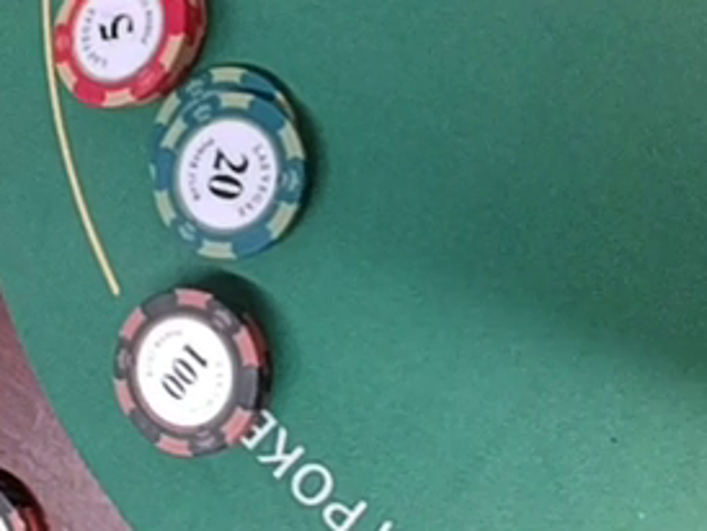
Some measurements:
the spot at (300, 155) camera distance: 200mm
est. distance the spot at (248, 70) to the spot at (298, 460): 95mm
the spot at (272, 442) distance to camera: 208mm
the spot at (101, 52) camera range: 210mm
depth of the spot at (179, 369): 204mm
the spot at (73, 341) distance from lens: 227mm
